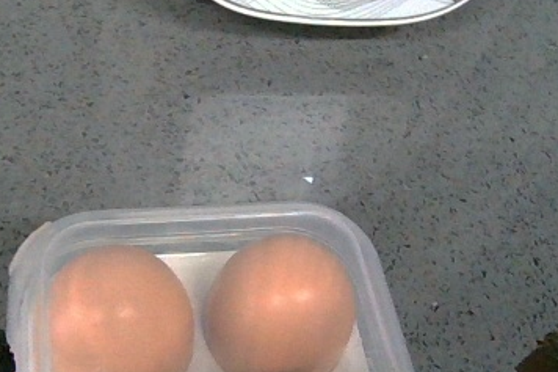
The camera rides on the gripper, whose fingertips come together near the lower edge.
<question>how far left-right is the smooth orange-brown egg at pixel (279,310) relative to the hand
Report lengths in m. Use a full sentence.</question>
<answer>The TCP must translate sideways to align with the smooth orange-brown egg at pixel (279,310), by 0.008 metres right.</answer>
<question>Tell me whether the jaws would still fall short of the smooth orange-brown egg at pixel (279,310) once pushed 0.1 metres along their axis. (yes/no)</question>
<answer>No.</answer>
